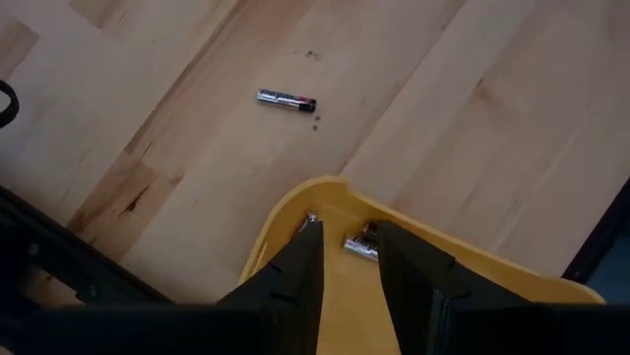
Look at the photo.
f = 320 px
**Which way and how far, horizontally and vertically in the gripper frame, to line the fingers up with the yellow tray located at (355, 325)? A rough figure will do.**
Right 0.02 m, down 0.13 m

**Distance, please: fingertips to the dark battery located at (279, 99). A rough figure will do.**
About 0.15 m

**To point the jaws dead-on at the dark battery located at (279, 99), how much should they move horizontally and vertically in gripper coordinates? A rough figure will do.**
Left 0.04 m, up 0.03 m

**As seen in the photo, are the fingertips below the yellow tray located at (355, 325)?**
No

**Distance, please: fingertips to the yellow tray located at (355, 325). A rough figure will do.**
About 0.16 m

